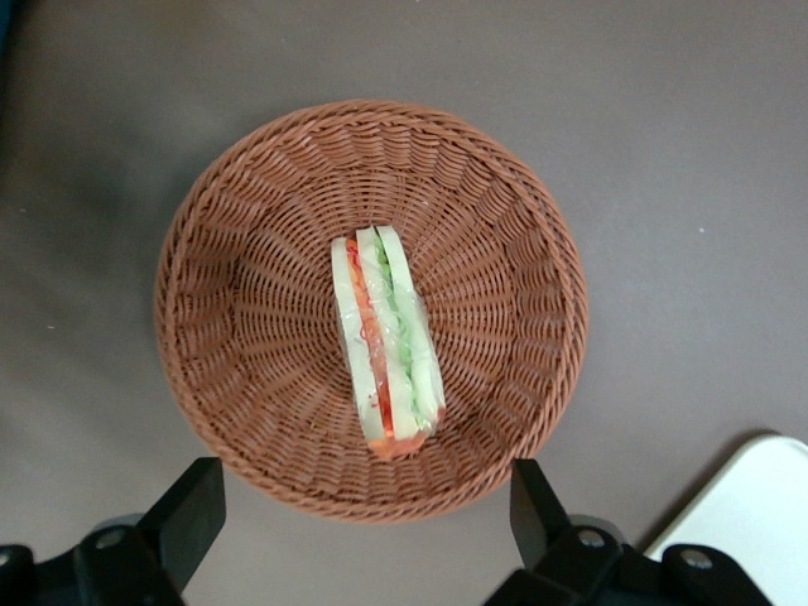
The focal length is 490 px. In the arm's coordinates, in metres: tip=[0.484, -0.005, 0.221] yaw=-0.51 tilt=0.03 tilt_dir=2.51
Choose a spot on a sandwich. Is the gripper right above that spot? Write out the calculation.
Sandwich: pixel (392, 356)
Spot straight below the gripper: (390, 369)
Error right in the image ≈ 0.000 m
Error up in the image ≈ 0.006 m
Image right, in the arm's axes = (cos(yaw), sin(yaw)) = (cos(-0.51), sin(-0.51)) = (0.873, -0.488)
Image up, in the arm's axes = (-sin(yaw), cos(yaw)) = (0.488, 0.873)
Move = error right × image right + error up × image up = 0.000 × (0.873, -0.488) + 0.006 × (0.488, 0.873) = (0.003, 0.005) m
Goal = tip + move = (0.484, -0.005) + (0.003, 0.005) = (0.487, 0.000) m
Distance to move = √(0.003² + 0.005²) = 0.006 m
Lined up (within 0.02 m)? 0.006 < 0.02, so yes
